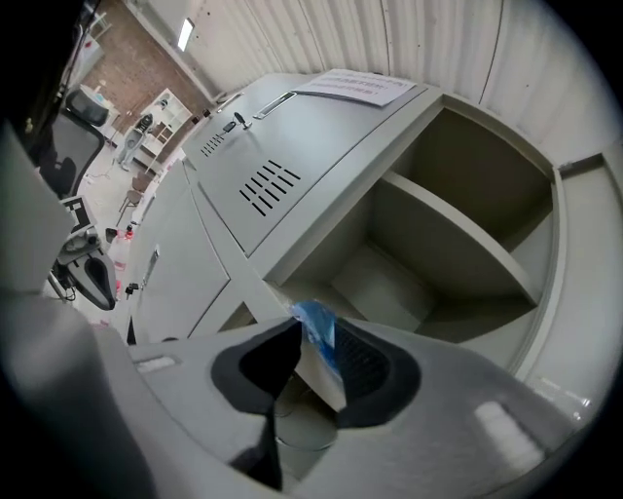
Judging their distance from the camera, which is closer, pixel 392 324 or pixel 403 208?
pixel 403 208

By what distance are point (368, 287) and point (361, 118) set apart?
46.5 cm

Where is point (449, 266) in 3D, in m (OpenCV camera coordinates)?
(0.262, 0.040, 0.225)

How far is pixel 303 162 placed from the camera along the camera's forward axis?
160mm

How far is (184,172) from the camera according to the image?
1.011ft

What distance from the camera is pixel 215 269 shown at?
156 millimetres

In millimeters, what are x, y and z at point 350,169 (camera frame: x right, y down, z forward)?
(38, -80, 140)

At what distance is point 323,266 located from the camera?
32.3 centimetres

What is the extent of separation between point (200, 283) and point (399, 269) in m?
0.54

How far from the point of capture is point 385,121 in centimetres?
14.8

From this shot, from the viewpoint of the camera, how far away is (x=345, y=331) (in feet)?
0.29

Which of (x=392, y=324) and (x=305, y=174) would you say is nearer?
(x=305, y=174)

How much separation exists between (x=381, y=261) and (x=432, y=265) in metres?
0.21

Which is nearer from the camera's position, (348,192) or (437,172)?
(348,192)

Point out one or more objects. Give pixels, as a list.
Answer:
- packet [321, 344]

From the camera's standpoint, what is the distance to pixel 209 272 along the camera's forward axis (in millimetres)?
158

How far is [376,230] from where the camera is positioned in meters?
0.40

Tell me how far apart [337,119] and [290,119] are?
0.269 ft
